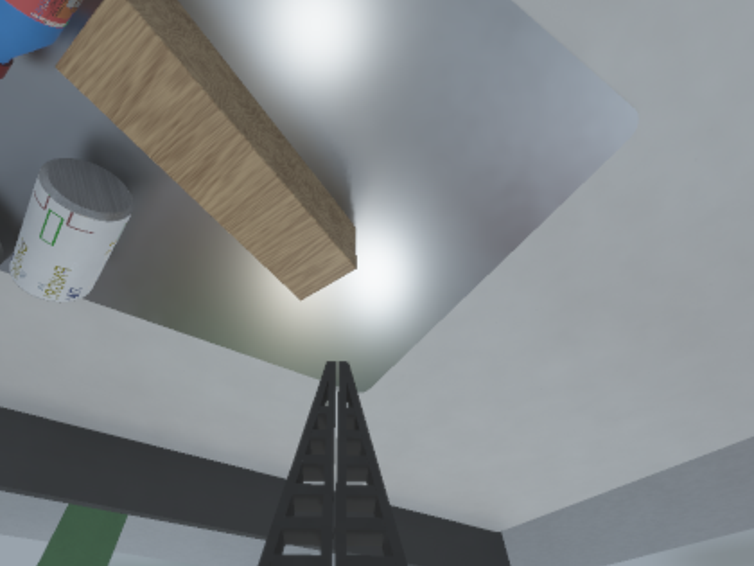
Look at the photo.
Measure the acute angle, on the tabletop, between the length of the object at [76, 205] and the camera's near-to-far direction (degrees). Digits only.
48
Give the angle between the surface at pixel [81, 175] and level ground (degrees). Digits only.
90
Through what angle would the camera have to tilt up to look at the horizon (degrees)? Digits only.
51
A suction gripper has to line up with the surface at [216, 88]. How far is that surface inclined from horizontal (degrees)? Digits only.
89
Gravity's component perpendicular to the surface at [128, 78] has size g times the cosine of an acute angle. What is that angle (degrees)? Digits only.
0
